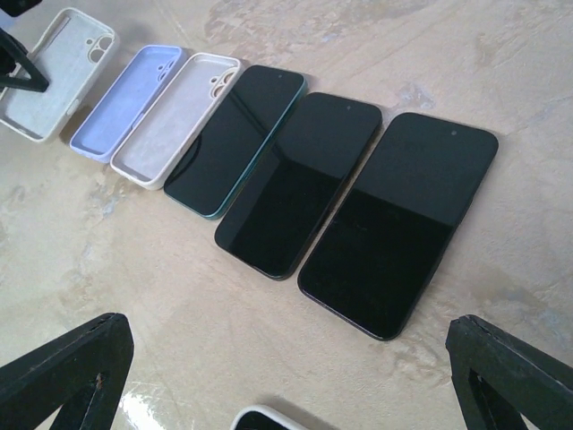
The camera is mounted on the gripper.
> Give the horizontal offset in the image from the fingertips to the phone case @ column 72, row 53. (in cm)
left by 24.8 cm
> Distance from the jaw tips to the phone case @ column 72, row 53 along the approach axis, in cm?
approximately 35.8 cm
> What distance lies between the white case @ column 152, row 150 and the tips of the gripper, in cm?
approximately 28.6 cm
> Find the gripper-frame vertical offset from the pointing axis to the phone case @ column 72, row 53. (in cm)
up by 6.2 cm
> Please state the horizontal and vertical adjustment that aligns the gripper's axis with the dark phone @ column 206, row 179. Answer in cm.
left by 6.9 cm, down by 3.0 cm
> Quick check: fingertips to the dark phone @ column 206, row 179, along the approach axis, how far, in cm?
approximately 19.8 cm
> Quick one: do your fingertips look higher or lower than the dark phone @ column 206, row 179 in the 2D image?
lower
